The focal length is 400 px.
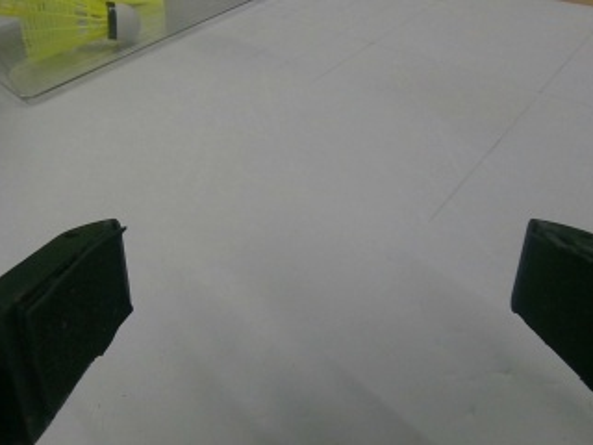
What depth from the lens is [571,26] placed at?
0.303 metres

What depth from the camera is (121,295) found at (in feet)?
0.281

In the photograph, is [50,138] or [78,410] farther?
[50,138]

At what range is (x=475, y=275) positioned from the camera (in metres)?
0.160

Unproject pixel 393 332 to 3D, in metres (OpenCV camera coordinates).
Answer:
(0.035, 0.039, 0.145)

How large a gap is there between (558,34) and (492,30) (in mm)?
45

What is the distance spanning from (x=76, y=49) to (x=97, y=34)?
18mm

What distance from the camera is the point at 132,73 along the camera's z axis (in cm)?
28.5

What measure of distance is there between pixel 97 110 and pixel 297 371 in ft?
0.696

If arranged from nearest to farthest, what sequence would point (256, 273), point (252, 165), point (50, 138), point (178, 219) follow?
point (256, 273), point (178, 219), point (252, 165), point (50, 138)

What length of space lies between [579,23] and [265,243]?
0.307 m

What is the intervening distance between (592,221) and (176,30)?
1.020 ft

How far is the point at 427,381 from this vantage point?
0.133 meters

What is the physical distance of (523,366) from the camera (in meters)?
0.136

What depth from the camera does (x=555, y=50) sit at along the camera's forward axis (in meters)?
0.279

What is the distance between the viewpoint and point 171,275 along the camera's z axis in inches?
6.51

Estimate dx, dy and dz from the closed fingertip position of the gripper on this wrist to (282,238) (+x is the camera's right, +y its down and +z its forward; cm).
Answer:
(-1.2, 0.0, 6.4)

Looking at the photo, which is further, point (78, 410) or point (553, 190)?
point (553, 190)

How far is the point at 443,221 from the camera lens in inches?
7.07

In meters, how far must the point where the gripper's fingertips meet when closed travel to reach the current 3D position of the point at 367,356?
0.051

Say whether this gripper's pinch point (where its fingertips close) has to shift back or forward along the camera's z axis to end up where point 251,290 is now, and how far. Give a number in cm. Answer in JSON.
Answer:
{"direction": "forward", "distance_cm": 4.6}

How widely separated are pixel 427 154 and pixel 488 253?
0.214ft

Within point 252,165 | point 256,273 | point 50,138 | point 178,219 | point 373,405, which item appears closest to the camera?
point 373,405

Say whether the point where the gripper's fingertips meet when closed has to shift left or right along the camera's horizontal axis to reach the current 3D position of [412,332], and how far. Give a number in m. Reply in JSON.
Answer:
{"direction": "right", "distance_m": 0.035}

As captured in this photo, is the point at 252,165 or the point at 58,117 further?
the point at 58,117

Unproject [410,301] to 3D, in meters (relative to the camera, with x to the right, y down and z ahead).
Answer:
(0.043, 0.030, 0.153)

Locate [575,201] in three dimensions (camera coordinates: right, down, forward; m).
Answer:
(0.127, -0.010, 0.185)
